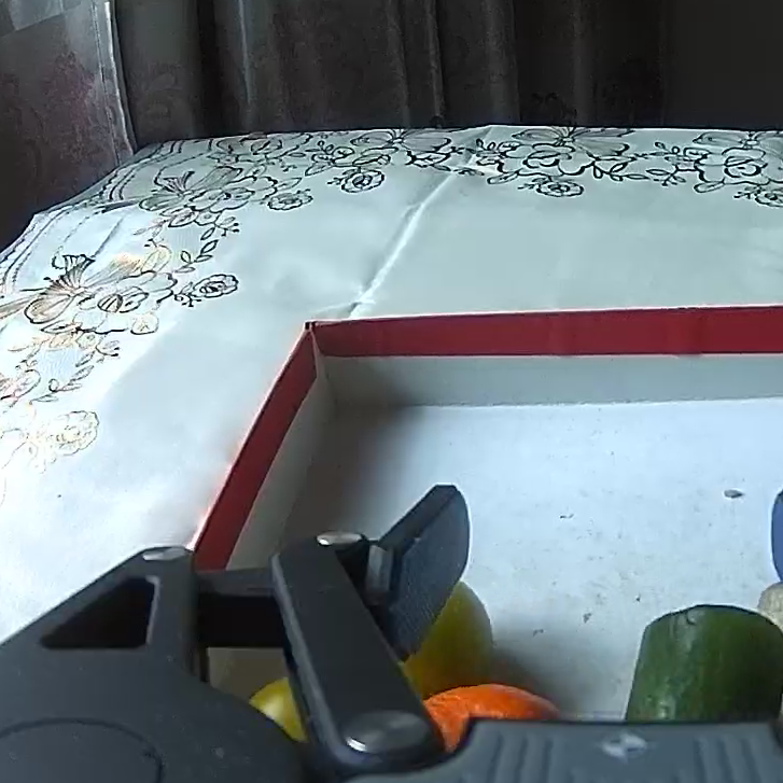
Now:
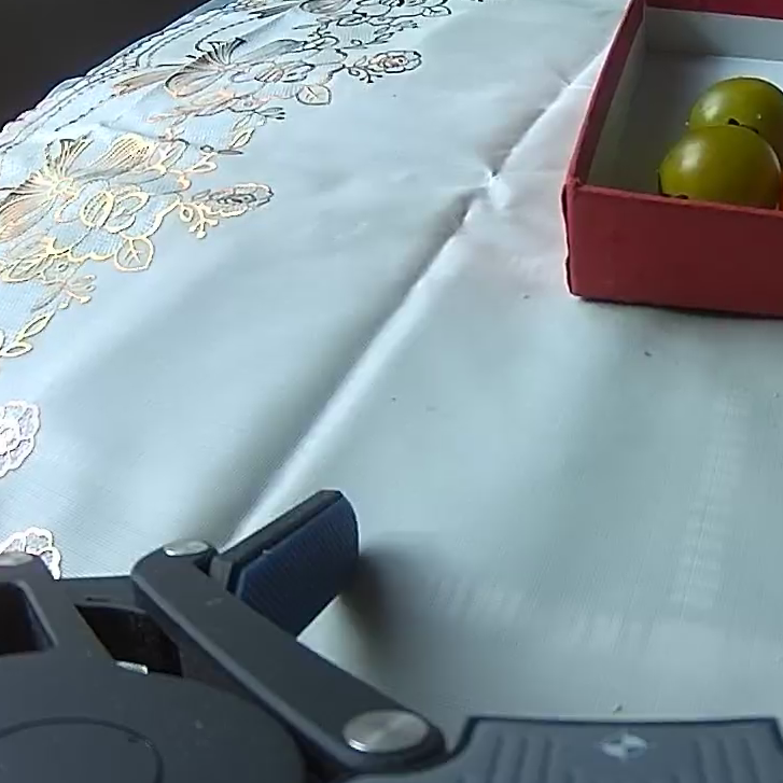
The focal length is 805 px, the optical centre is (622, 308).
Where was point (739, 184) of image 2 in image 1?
out of view
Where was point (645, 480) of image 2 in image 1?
out of view
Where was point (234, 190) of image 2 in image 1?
out of view
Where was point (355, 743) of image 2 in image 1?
on the gripper
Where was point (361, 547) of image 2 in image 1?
out of view
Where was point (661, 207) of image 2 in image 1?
out of view
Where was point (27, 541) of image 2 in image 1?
out of view
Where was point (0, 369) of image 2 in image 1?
out of view
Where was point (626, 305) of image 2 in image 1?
out of view
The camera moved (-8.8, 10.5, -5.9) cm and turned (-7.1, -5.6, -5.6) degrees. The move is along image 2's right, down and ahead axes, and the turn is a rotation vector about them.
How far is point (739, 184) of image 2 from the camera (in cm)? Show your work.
In image 1: out of view, so can't triangulate
Depth by eye ≈ 20.7 cm
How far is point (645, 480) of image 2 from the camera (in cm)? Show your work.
In image 1: out of view, so can't triangulate
Depth by eye ≈ 16.4 cm
